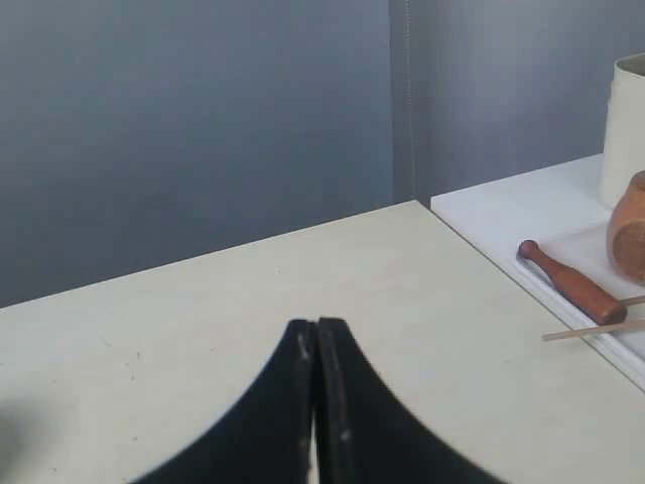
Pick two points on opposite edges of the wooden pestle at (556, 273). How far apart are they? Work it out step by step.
Actual span ~ 14.2 cm
Edge pixels: (520, 245), (620, 321)
Apparent span = sqrt((620 - 520)**2 + (321 - 245)**2) = 126 px
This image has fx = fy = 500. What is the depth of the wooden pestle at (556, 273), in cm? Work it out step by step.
Depth = focal length * actual span / apparent span = 500 * 14.2 / 126 = 56.3 cm
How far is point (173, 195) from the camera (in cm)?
94.2
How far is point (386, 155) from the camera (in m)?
1.072
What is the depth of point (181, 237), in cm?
98.1
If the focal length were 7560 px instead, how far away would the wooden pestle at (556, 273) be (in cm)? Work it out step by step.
Depth = focal length * actual span / apparent span = 7560 * 14.2 / 126 = 852.0 cm
